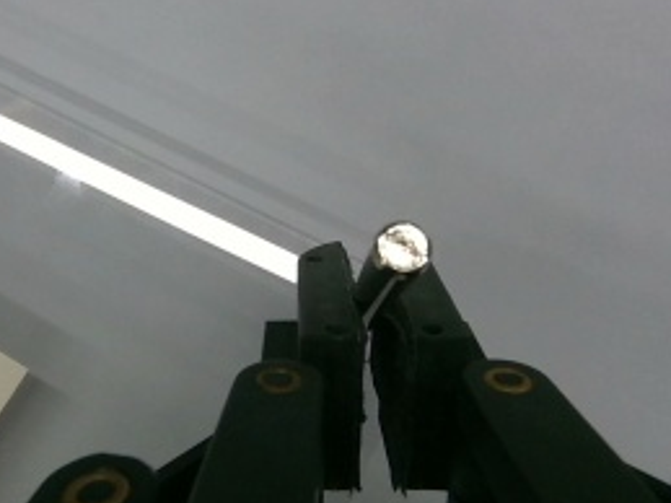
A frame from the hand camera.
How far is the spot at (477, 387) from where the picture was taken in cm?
Around 7.3cm
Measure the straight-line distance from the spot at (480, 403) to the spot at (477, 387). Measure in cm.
Around 0.4cm
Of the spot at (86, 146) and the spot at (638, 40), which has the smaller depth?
The spot at (86, 146)
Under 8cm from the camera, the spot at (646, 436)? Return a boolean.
False
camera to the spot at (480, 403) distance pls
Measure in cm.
Around 6.9cm
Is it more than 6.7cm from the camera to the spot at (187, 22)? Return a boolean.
True
